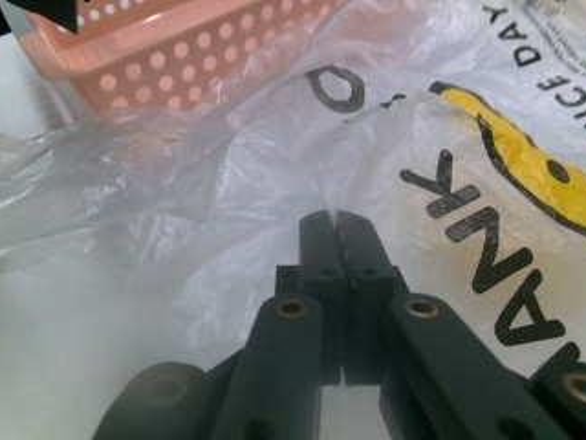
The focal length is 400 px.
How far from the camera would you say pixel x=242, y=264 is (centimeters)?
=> 20.7 centimeters.
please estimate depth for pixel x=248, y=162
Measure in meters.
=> 0.229 meters.
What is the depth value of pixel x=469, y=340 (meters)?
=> 0.060 meters.
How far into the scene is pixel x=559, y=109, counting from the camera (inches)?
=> 9.6 inches.
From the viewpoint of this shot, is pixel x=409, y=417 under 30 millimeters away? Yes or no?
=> No.
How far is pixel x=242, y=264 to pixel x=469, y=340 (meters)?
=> 0.156 meters.
